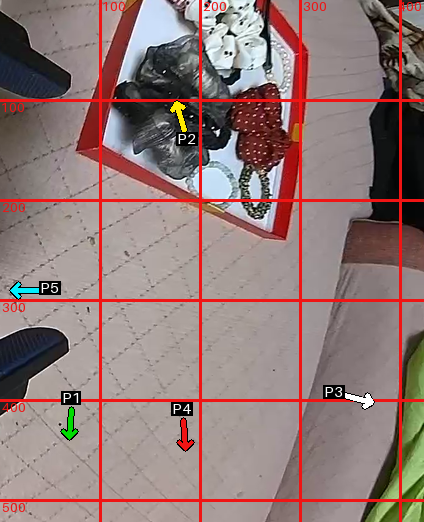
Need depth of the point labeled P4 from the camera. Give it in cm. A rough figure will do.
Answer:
around 37 centimetres
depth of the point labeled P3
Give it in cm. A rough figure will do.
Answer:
around 59 centimetres
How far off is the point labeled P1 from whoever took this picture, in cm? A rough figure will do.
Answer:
around 26 centimetres
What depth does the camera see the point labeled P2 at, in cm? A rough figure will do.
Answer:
around 24 centimetres
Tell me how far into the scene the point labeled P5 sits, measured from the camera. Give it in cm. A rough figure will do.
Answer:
around 21 centimetres
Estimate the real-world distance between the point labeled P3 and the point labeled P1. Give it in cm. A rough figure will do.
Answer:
around 53 centimetres
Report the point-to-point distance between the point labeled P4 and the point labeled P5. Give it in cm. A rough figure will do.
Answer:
around 26 centimetres
